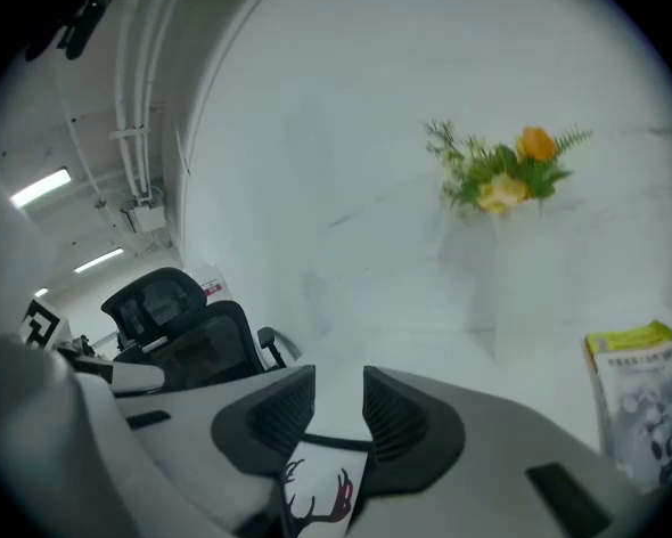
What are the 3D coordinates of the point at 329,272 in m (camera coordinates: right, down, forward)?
(-0.018, 0.012, 0.493)

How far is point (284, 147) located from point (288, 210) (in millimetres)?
188

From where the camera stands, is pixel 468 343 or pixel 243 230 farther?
pixel 243 230

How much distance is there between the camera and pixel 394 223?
332mm

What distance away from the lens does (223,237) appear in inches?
38.57

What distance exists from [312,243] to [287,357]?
827mm

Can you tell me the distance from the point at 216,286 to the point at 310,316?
1.11 metres

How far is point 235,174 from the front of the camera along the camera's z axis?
655 mm

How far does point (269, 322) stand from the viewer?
0.95m

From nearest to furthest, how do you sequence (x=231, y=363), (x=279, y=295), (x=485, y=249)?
(x=485, y=249) → (x=231, y=363) → (x=279, y=295)

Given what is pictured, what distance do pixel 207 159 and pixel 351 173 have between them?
1.03 m

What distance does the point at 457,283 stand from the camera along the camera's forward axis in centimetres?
28.8

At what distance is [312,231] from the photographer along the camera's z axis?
482 mm

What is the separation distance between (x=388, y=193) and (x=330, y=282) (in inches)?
11.48

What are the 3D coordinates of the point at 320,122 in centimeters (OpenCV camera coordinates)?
(-3.7, -35.0, 34.2)

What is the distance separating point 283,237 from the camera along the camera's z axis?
579mm

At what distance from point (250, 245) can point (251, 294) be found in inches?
14.08

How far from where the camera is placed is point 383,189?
1.056 ft

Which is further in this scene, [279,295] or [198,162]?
[198,162]

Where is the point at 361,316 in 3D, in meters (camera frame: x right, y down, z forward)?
(0.073, 0.135, 0.472)

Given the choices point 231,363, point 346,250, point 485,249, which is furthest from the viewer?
point 231,363

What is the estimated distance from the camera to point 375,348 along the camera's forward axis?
15.26 inches

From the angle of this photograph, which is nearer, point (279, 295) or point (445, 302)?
point (445, 302)
